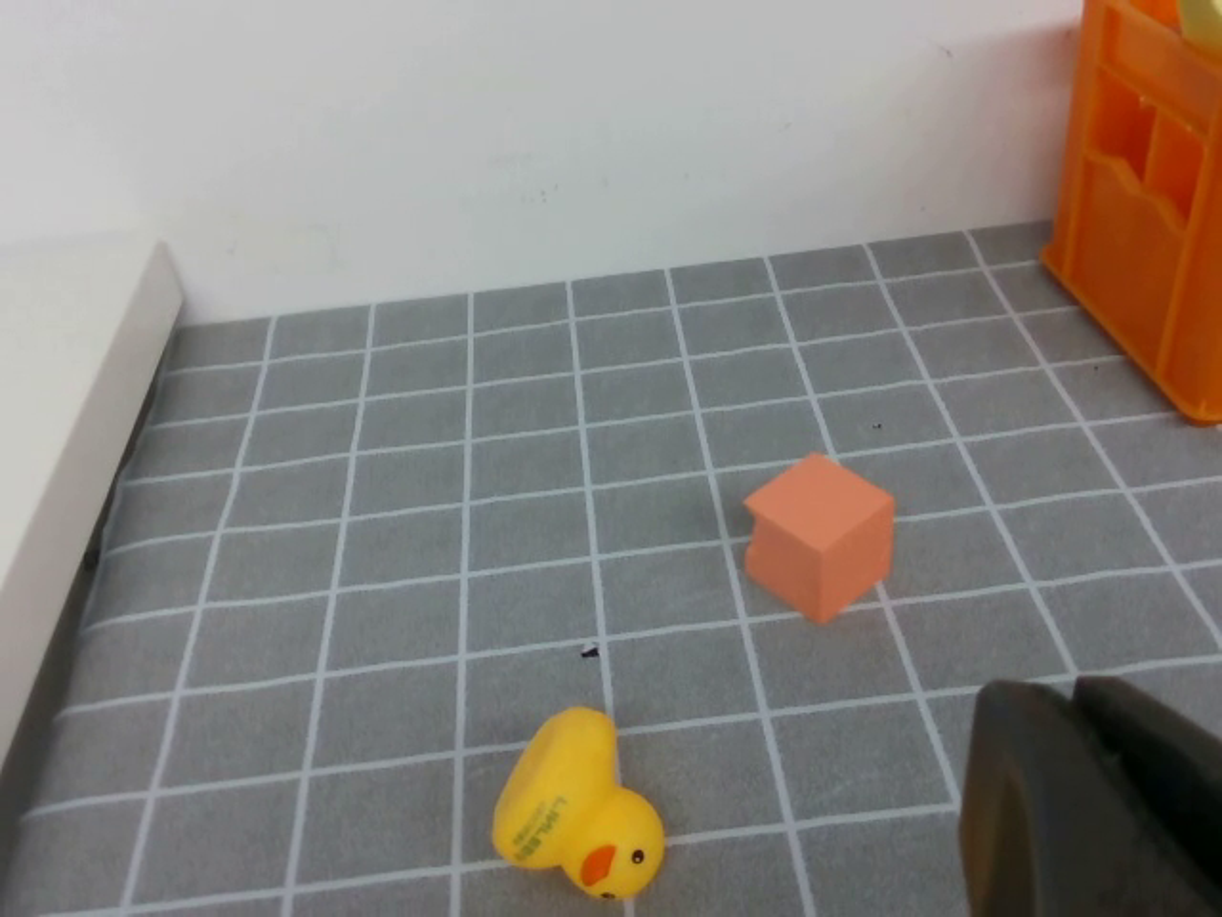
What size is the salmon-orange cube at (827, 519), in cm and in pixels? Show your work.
Actual span ≈ 5.1 cm
Endpoints: (777, 597), (857, 476)
Apparent span = √((857 − 777)² + (597 − 476)²) = 145 px
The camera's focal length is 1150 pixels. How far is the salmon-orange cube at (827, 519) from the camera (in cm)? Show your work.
Distance from the camera = focal length × actual span / apparent span = 1150 × 5.1 / 145 = 40.4 cm
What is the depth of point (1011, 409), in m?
0.483
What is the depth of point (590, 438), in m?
0.488
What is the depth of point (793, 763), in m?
0.366
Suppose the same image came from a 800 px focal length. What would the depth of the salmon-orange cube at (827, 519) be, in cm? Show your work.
Distance from the camera = focal length × actual span / apparent span = 800 × 5.1 / 145 = 28.1 cm
